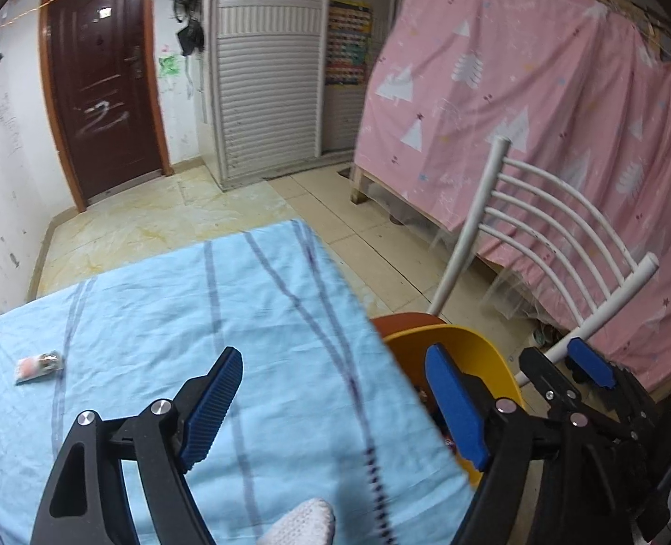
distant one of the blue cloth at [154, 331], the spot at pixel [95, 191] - the spot at pixel [95, 191]
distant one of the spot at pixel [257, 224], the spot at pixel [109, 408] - the spot at pixel [257, 224]
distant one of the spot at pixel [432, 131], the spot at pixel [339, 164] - the spot at pixel [339, 164]
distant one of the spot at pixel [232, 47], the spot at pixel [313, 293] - the spot at pixel [232, 47]
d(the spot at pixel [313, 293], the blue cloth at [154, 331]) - 14.2 cm
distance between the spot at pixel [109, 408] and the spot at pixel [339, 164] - 223.1 cm
